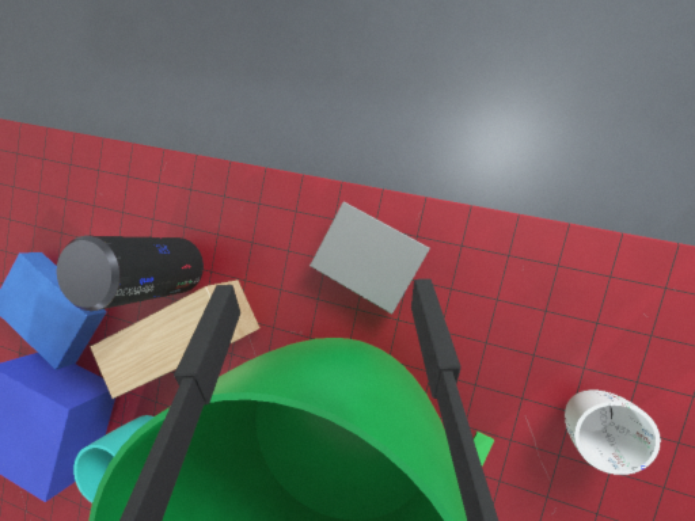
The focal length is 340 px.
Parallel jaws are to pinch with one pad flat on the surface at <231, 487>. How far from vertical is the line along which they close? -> 80°
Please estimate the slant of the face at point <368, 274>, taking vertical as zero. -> 90°
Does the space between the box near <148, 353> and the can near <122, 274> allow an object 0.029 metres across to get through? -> no
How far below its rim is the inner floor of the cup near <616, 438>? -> 0.043 metres
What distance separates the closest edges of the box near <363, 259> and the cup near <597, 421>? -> 0.176 metres
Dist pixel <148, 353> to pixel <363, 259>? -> 0.244 metres
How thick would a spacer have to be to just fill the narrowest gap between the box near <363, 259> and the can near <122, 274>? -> 0.138 metres
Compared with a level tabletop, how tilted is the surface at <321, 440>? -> 0°
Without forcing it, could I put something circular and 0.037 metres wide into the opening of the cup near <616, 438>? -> yes
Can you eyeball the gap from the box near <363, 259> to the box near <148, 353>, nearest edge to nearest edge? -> 0.095 metres
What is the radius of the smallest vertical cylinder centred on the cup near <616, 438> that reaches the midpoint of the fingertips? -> 0.238 metres
